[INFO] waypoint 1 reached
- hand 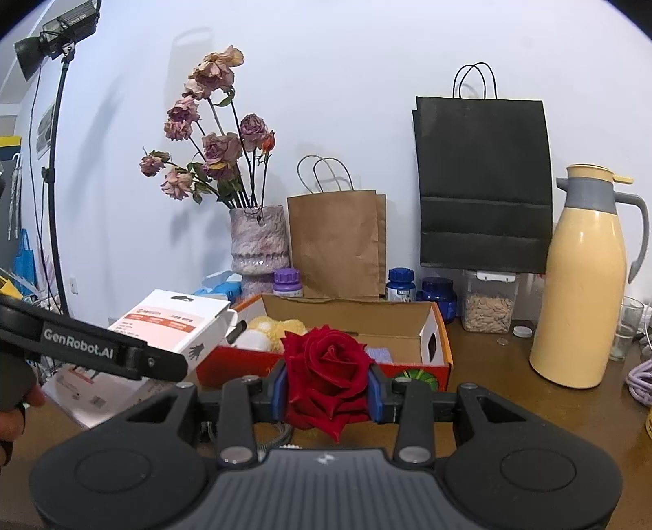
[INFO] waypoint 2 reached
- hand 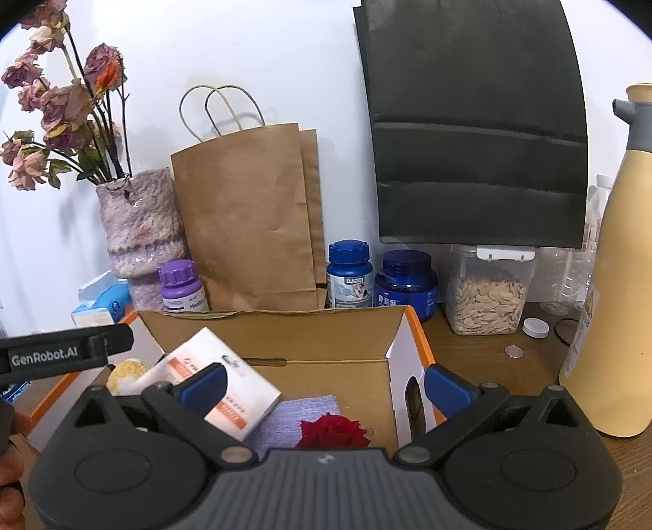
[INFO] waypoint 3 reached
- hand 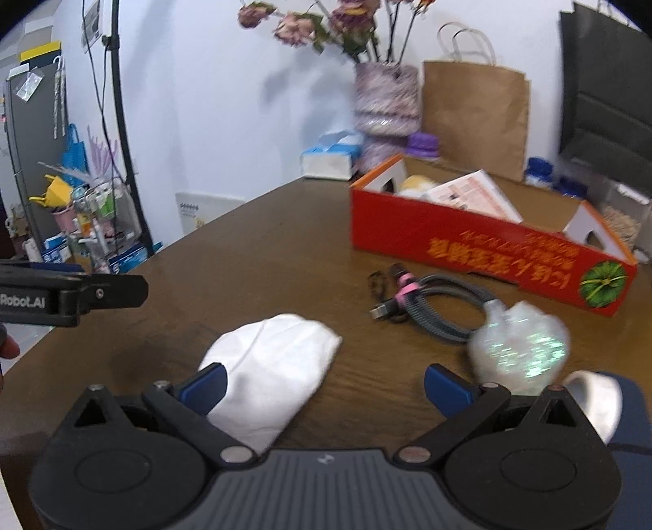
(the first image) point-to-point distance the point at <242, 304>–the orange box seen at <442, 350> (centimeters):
34.2
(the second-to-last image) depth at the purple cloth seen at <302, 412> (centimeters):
26.4
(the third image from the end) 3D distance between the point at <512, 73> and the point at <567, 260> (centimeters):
47.7
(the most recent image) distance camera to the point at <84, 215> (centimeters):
129.7
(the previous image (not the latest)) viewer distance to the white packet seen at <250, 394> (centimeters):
24.4
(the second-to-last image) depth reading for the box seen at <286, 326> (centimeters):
32.2
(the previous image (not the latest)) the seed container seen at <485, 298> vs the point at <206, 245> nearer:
seed container seen at <485, 298>
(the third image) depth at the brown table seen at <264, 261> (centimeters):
32.6
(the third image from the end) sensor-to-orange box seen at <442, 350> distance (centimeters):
34.7
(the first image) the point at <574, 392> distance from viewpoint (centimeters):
30.7
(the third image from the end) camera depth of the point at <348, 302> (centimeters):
54.6
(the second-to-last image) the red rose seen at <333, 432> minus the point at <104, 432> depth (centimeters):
15.5
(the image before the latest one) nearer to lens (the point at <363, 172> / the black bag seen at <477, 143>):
black bag seen at <477, 143>
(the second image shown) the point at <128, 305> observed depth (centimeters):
44.5
